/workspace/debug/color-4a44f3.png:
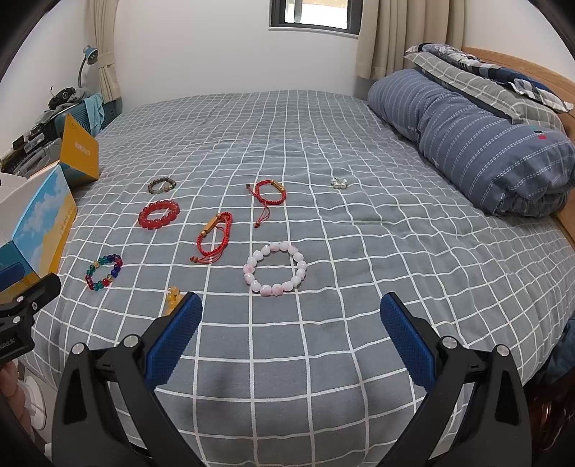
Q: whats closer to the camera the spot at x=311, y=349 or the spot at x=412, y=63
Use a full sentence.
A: Of the spot at x=311, y=349 and the spot at x=412, y=63, the lower depth value goes to the spot at x=311, y=349.
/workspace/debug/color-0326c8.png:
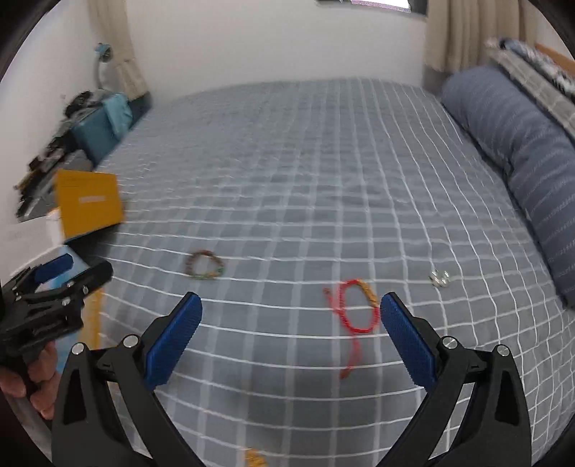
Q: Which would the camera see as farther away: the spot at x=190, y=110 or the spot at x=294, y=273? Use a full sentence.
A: Ranking the spot at x=190, y=110 and the spot at x=294, y=273 by depth, the farther comes out as the spot at x=190, y=110.
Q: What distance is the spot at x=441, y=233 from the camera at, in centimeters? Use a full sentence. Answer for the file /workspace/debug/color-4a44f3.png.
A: The camera sees the spot at x=441, y=233 at a depth of 29.8 cm.
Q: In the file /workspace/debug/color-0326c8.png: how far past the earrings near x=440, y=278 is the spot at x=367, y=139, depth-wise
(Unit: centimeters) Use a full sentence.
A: Seen from the camera, the spot at x=367, y=139 lies further off than the earrings near x=440, y=278 by about 28.0 cm.
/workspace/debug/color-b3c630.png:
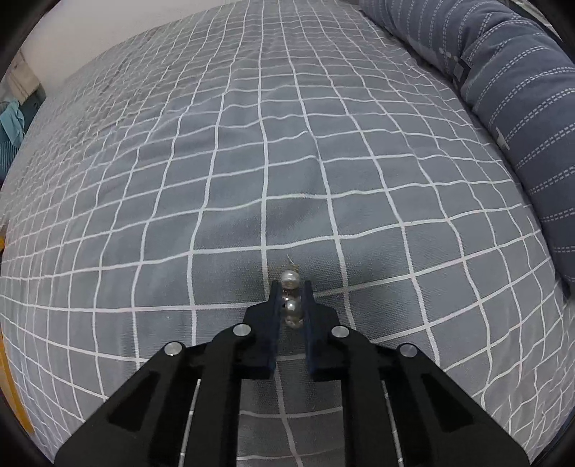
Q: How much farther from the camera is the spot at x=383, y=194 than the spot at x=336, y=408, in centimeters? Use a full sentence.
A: Seen from the camera, the spot at x=383, y=194 lies further off than the spot at x=336, y=408 by about 6.4 cm.
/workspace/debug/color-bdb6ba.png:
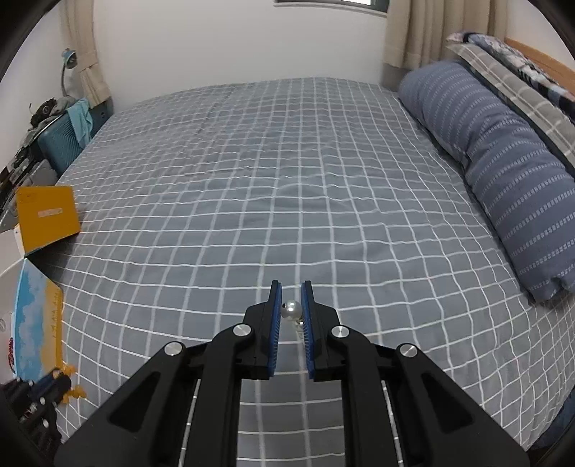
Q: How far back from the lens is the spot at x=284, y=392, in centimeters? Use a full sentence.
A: In this image, the depth of the spot at x=284, y=392 is roughly 19.3 cm.
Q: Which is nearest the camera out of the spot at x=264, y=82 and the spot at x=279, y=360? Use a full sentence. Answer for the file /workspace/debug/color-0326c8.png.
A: For the spot at x=264, y=82 versus the spot at x=279, y=360, closer to the camera is the spot at x=279, y=360.
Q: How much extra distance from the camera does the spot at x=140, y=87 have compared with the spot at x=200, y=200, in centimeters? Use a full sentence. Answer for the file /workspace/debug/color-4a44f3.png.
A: Along the optical axis, the spot at x=140, y=87 is offset behind the spot at x=200, y=200 by 53.0 cm.
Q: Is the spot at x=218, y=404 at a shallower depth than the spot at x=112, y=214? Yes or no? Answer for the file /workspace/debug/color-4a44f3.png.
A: yes
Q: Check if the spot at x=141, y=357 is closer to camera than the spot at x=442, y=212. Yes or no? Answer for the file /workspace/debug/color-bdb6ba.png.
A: yes
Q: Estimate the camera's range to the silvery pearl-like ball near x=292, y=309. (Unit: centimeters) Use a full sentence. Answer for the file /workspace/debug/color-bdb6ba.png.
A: Measured from the camera, the silvery pearl-like ball near x=292, y=309 is 11.2 cm away.
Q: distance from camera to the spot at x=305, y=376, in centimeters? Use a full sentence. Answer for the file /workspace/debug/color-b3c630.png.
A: Measured from the camera, the spot at x=305, y=376 is 10.6 cm away.
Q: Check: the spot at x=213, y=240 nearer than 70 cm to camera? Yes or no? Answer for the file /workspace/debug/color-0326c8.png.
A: yes
